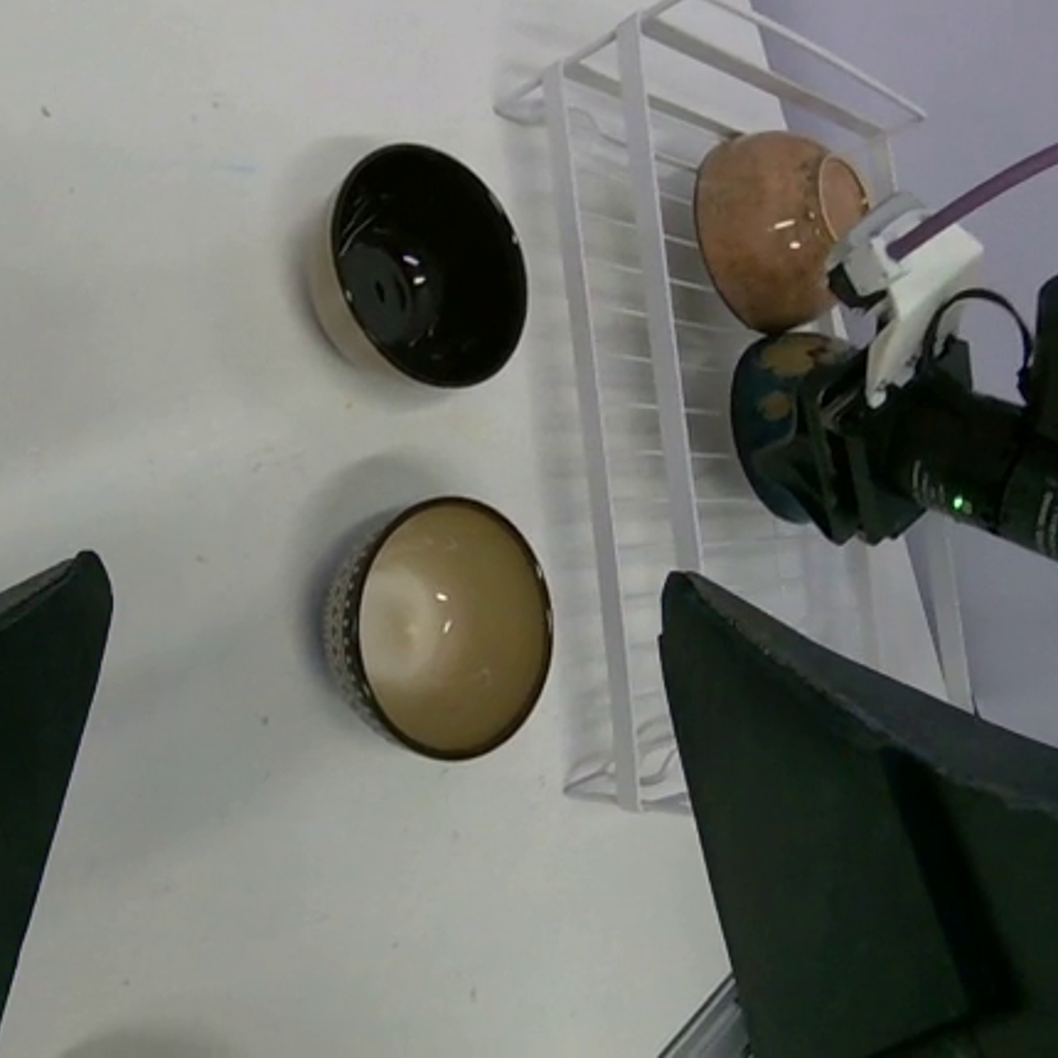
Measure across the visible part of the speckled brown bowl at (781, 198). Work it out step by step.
Real span ≈ 11.5 cm
Edges: (738, 318), (802, 137)
Apparent span = sqrt((802 - 738)^2 + (318 - 137)^2) = 192 px
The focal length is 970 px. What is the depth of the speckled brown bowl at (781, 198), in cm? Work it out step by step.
Distance from the camera = focal length * real span / apparent span = 970 * 11.5 / 192 = 58.1 cm
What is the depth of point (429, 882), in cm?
45.7
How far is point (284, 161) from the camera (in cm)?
46.3
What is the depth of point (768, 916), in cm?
10.2
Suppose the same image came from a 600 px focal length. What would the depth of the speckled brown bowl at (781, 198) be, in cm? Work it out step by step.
Distance from the camera = focal length * real span / apparent span = 600 * 11.5 / 192 = 35.9 cm
